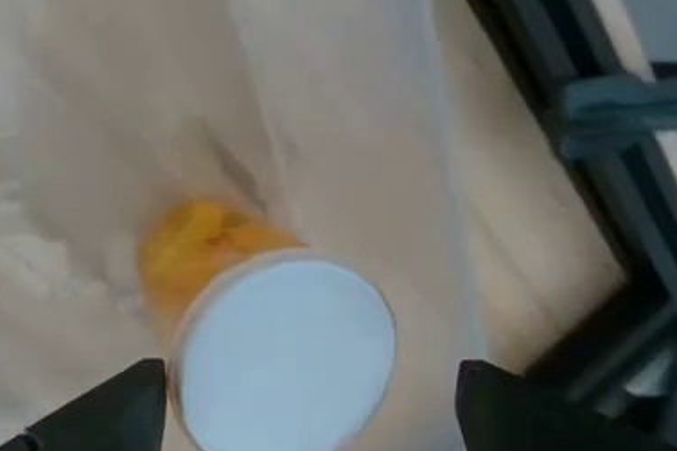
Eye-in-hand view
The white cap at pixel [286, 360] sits 0.8 centimeters from the gripper's fingertips.
